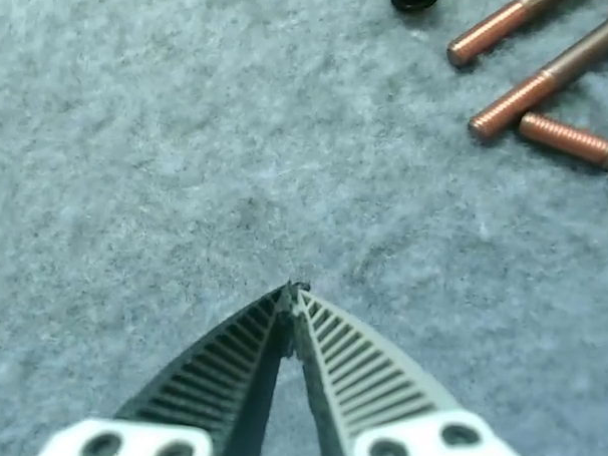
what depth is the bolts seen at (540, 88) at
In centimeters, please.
Depth: 15.2 cm.
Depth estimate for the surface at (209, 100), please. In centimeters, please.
17.4 cm from the camera.
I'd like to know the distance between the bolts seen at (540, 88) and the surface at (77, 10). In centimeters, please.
That's roughly 18.3 cm.
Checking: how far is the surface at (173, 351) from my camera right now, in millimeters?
The camera is 157 mm from the surface at (173, 351).
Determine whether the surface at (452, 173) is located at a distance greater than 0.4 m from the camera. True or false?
false
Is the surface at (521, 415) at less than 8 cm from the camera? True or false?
false
